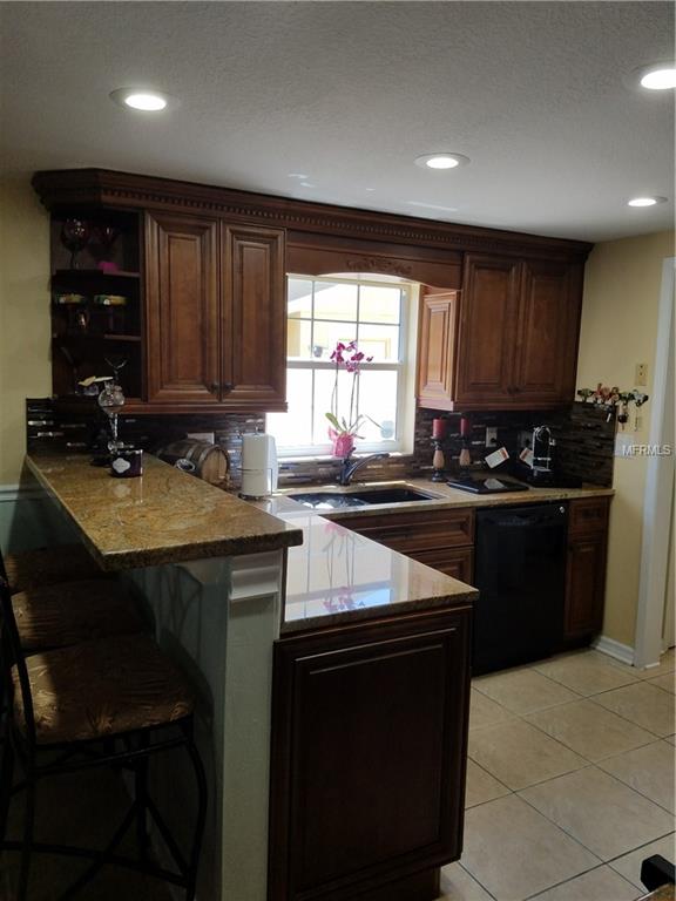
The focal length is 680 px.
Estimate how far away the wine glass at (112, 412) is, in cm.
276.7
